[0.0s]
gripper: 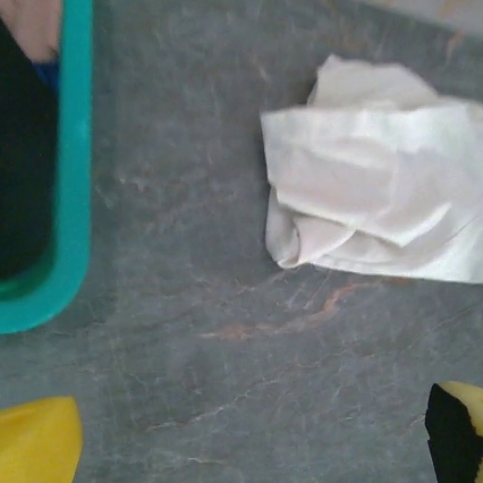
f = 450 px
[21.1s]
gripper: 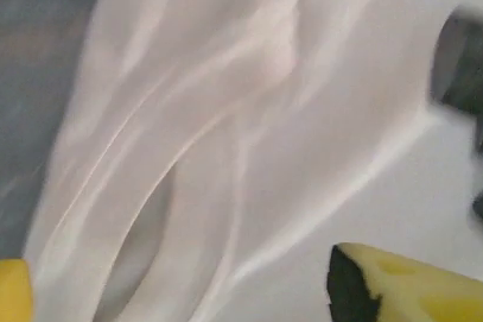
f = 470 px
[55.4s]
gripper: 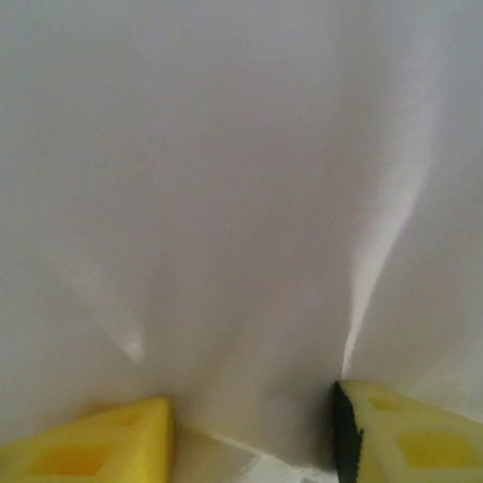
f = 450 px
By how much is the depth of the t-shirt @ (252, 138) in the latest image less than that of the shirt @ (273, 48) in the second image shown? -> 8 cm
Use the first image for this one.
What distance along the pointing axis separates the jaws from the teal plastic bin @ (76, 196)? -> 12 cm
